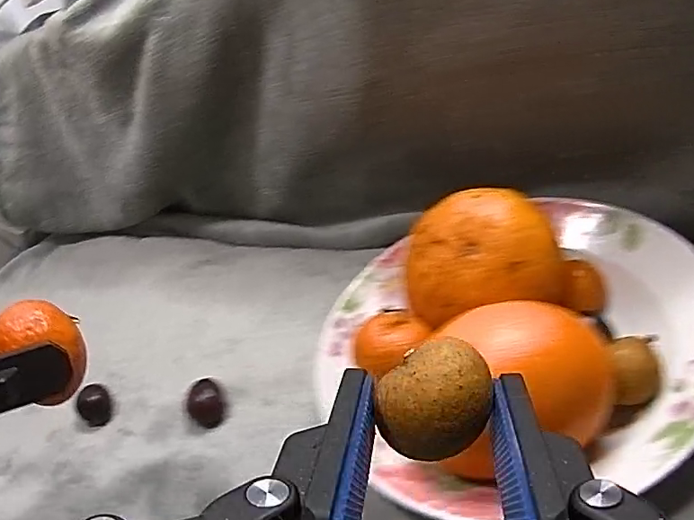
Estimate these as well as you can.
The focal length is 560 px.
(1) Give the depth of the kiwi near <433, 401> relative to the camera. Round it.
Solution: 11 centimeters.
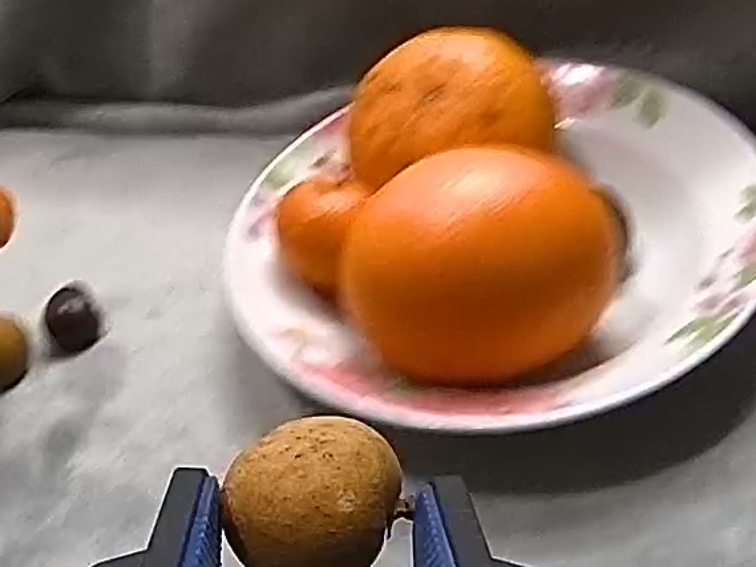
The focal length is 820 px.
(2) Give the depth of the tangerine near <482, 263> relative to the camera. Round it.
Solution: 20 centimeters.
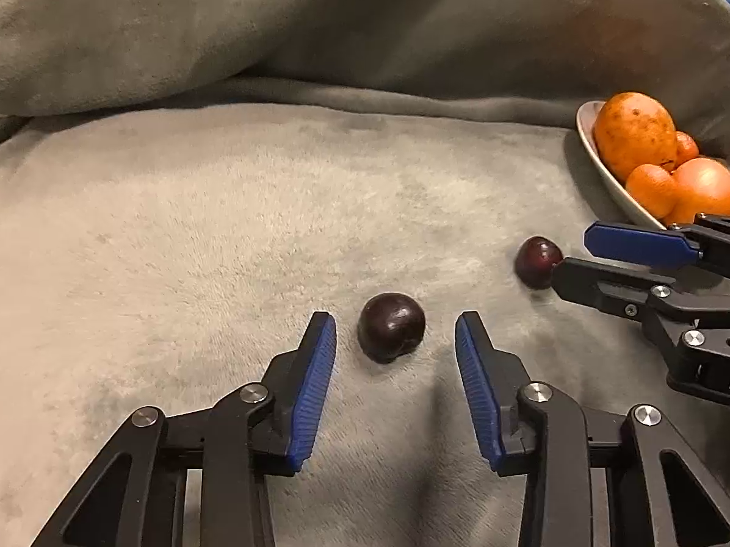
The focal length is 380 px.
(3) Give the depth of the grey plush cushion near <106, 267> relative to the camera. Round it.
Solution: 13 centimeters.
